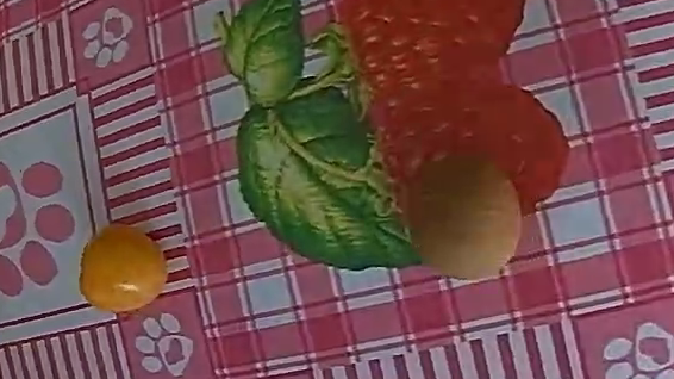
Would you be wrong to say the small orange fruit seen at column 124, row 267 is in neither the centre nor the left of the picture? yes
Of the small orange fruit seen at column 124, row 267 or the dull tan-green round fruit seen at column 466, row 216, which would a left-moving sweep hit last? the small orange fruit
